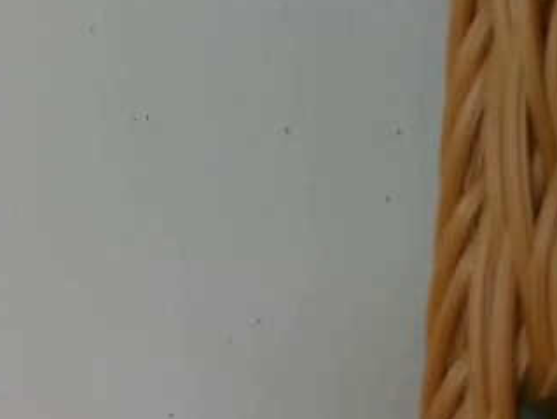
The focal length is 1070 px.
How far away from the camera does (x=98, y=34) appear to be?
209 mm

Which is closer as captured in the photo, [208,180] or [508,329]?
[508,329]

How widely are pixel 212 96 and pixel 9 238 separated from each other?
0.051 m

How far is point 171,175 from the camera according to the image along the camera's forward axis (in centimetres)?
21.9

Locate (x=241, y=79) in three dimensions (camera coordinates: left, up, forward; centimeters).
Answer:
(0.8, 2.8, 22.5)

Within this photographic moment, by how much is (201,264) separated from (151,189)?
0.020 m

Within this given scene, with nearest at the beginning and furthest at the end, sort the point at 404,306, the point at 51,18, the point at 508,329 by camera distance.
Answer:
the point at 508,329, the point at 51,18, the point at 404,306

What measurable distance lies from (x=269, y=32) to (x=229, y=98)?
17 millimetres

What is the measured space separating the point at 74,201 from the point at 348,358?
2.91 inches

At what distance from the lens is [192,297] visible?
0.223m

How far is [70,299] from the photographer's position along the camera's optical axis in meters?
0.210

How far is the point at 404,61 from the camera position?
0.801 ft

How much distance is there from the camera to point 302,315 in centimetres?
23.6

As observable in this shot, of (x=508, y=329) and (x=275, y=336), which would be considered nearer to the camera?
(x=508, y=329)

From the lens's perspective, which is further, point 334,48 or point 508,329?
point 334,48

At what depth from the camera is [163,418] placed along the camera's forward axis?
221mm

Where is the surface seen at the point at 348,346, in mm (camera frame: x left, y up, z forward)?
(-16, -31, 242)

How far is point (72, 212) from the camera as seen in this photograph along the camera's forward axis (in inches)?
8.23

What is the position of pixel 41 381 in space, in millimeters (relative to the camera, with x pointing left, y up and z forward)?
(46, -33, 208)

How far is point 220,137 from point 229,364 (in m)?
0.048

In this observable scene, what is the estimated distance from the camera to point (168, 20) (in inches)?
8.50

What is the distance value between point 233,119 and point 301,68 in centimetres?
2.0

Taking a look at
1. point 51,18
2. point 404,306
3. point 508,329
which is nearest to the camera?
point 508,329
